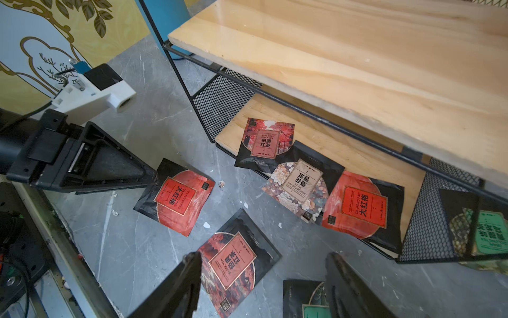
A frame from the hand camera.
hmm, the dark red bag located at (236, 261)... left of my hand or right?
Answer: left
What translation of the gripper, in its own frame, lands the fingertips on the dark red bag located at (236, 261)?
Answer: 3.0 cm to the left, 11.9 cm down, 8.5 cm forward
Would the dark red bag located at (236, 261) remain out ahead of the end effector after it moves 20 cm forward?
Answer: nope
